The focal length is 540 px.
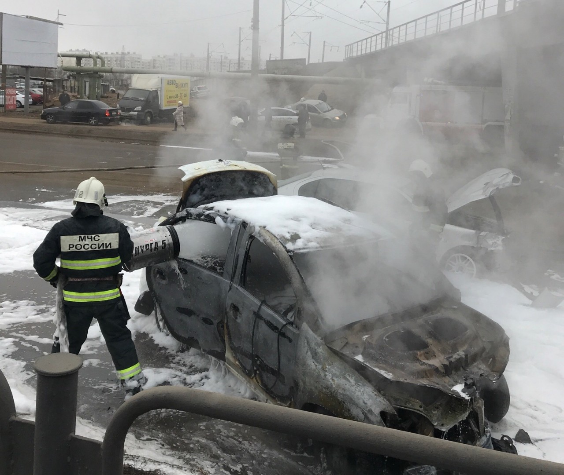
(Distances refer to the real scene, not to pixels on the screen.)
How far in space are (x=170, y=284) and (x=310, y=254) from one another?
1.42 meters

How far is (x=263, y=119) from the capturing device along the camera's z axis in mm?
16719

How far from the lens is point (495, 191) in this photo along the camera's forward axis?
618 centimetres

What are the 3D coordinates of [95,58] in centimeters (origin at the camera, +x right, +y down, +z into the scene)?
(-1113, -1071, 3247)

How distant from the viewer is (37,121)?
82.3ft

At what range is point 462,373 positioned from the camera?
3.24 metres

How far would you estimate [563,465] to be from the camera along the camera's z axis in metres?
1.60

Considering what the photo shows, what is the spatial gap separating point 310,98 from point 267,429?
31447 mm

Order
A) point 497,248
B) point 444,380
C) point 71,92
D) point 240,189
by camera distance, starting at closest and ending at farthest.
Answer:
1. point 444,380
2. point 240,189
3. point 497,248
4. point 71,92

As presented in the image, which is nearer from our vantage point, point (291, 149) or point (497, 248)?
point (497, 248)

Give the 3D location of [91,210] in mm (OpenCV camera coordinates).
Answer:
(-1329, -192, 3787)

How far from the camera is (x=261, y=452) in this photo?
3484mm

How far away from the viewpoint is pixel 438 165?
28.6 ft

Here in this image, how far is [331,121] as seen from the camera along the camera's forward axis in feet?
84.0

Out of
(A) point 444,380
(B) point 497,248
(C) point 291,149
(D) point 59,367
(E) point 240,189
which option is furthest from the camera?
(C) point 291,149

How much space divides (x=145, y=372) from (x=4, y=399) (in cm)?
200

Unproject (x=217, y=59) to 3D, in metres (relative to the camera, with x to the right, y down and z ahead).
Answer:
(-4.73, -13.17, 40.03)

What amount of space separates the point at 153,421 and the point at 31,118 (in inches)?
1022

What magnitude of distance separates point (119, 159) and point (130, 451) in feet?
46.0

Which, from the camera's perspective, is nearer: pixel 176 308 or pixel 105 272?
pixel 105 272

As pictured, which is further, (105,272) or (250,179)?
(250,179)

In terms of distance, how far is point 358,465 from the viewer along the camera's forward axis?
9.53 ft

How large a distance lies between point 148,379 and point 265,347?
1.27 m
